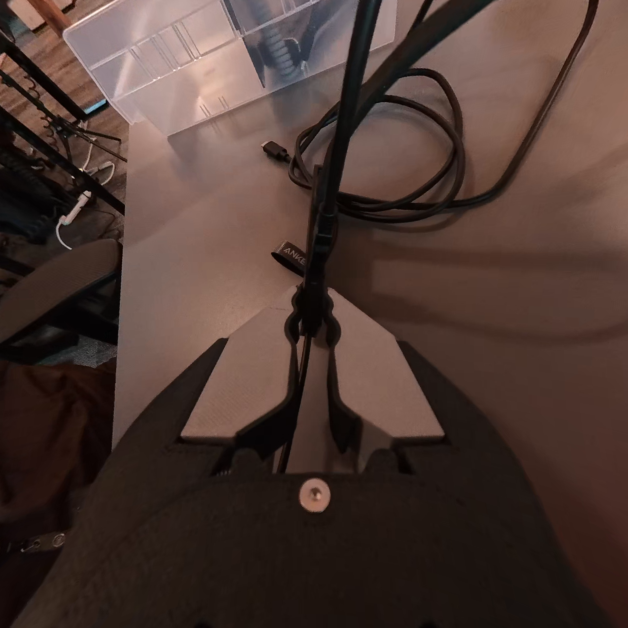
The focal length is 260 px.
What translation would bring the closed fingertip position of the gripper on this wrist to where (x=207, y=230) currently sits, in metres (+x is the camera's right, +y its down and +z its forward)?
(-0.095, -0.061, 0.083)

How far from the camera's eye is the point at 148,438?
63mm

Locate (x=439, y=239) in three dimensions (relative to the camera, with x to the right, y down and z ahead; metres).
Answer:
(0.081, -0.048, 0.170)

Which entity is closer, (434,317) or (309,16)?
(434,317)

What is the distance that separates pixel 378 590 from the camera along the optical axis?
0.129 feet

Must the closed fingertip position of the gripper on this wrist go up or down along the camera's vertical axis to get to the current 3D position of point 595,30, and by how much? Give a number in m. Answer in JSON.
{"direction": "up", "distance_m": 0.191}

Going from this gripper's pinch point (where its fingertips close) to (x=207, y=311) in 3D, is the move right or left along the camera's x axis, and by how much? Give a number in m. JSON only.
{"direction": "left", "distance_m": 0.082}

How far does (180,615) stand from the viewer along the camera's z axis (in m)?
0.037

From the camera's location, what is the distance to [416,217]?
175mm

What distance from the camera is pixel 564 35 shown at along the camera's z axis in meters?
0.196

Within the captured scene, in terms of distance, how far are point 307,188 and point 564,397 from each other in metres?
0.206

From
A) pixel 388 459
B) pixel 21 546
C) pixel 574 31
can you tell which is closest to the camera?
pixel 388 459

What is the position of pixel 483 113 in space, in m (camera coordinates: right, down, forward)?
(0.124, -0.147, 0.194)

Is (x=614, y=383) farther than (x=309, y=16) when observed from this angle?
No

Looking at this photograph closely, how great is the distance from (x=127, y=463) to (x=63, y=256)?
1.631ft

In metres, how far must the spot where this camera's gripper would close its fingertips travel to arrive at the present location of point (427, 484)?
0.114

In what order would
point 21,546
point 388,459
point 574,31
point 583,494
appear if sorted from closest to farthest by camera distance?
1. point 388,459
2. point 583,494
3. point 574,31
4. point 21,546

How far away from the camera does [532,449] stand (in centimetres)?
12.1

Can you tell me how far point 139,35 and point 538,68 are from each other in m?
0.319

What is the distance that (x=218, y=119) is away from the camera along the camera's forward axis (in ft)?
0.962

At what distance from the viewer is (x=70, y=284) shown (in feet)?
1.225

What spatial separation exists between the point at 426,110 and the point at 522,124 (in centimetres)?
6.6

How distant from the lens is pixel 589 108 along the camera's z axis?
0.560ft

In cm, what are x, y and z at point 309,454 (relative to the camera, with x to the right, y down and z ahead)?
(-0.3, 7.9, 14.8)

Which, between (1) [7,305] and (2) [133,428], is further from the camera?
(1) [7,305]

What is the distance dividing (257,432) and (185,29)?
1.078 feet

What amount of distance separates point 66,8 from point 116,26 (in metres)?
6.485
